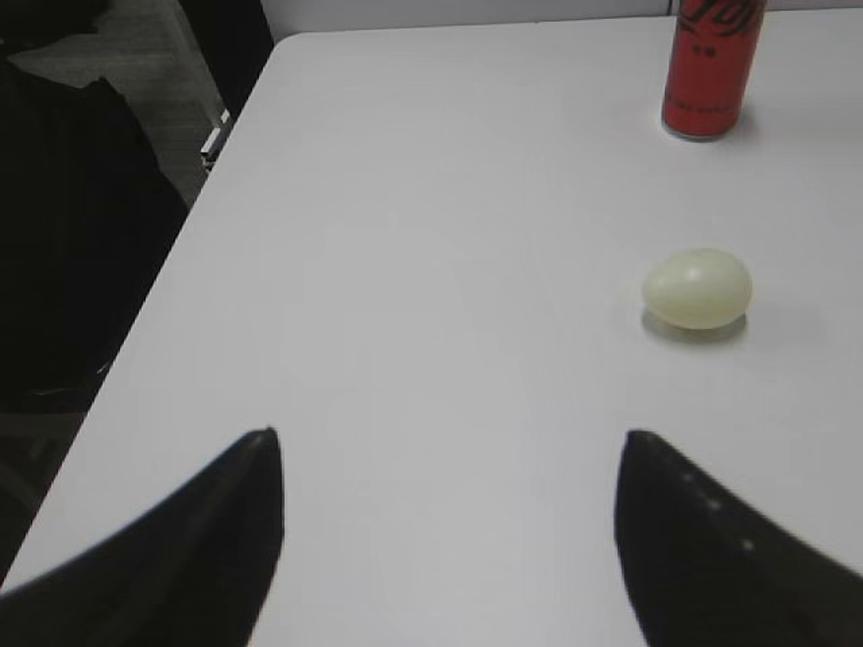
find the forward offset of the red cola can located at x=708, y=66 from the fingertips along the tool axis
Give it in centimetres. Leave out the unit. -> 37.2
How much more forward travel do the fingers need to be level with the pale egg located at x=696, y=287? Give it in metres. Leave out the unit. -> 0.232
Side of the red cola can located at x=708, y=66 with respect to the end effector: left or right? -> right
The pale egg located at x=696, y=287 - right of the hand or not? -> yes
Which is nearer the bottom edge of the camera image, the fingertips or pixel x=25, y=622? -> pixel x=25, y=622
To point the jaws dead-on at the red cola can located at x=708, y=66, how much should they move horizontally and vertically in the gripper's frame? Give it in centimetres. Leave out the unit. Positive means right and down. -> [17.8, -6.2]
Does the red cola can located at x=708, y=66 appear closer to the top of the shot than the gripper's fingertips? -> yes
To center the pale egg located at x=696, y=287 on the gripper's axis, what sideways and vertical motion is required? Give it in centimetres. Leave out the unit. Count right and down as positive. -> [13.5, 4.3]
